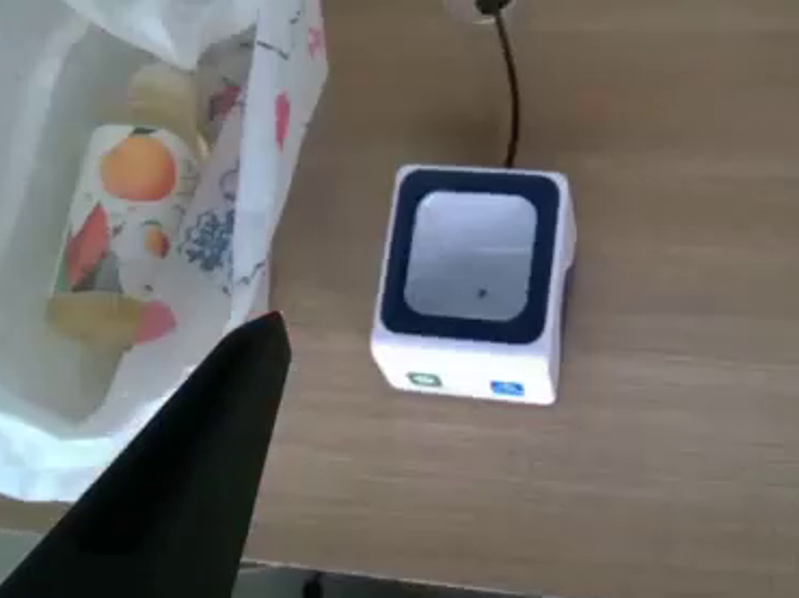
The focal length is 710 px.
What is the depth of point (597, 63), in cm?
46.4
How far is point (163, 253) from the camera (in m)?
0.399
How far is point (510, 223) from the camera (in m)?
0.360
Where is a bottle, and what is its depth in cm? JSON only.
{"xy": [145, 152], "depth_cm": 41.3}
